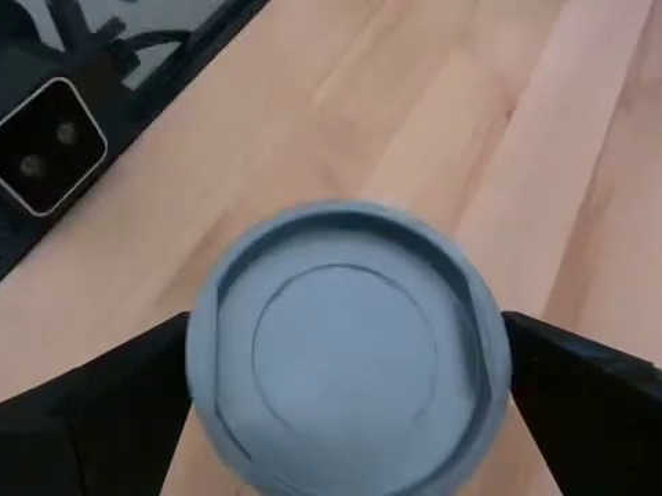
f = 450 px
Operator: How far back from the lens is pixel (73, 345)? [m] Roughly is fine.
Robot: 0.16 meters.
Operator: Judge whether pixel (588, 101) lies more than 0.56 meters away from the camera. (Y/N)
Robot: N.
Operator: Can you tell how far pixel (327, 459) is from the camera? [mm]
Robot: 83 millimeters.
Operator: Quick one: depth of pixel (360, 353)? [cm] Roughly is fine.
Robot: 9 centimeters.
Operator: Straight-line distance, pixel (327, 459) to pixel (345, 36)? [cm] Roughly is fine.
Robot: 23 centimeters.
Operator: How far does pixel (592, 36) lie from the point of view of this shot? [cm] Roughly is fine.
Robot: 27 centimeters.
